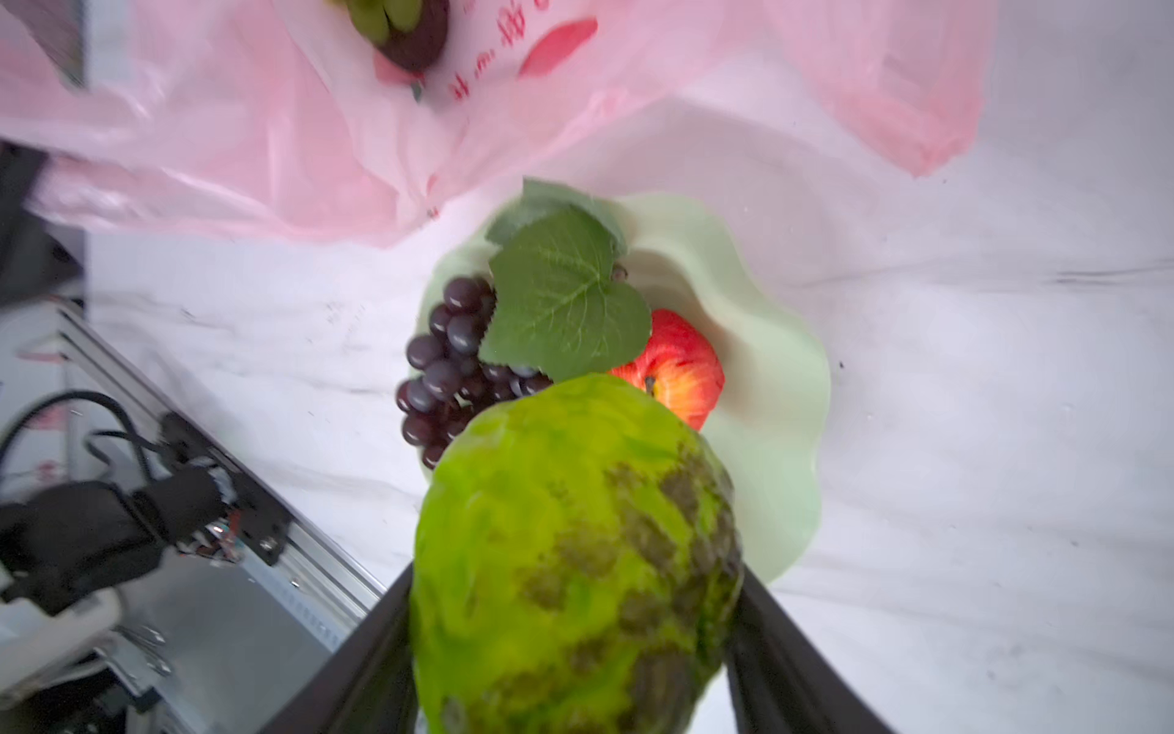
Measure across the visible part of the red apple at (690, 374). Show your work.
Physical span ≈ 4.1 cm
Edge pixels: (646, 345), (720, 394)
Span in pixels = √((720 − 646)² + (394 − 345)²) = 89 px
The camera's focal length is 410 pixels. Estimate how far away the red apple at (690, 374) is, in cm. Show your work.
Distance = focal length × physical span ÷ span in pixels = 410 × 4.1 ÷ 89 = 18.9 cm
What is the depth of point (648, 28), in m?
0.220
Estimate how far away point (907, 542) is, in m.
0.225
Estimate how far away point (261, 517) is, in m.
0.425
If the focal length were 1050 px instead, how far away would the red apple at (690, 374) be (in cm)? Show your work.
Distance = focal length × physical span ÷ span in pixels = 1050 × 4.1 ÷ 89 = 48.4 cm
